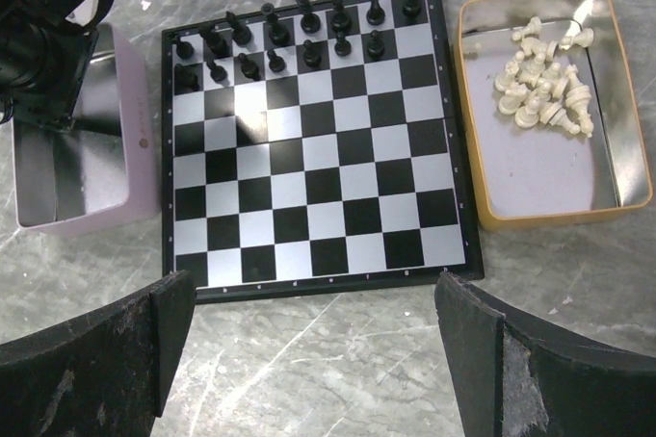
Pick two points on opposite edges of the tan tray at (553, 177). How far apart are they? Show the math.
Physical size ≈ 13.0 cm
Edge pixels: (464, 121), (633, 95)
Size in the image = √((633 - 464)² + (121 - 95)²) = 171 px
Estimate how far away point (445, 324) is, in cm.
13.6
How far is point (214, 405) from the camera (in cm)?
36.9
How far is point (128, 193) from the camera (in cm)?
36.5
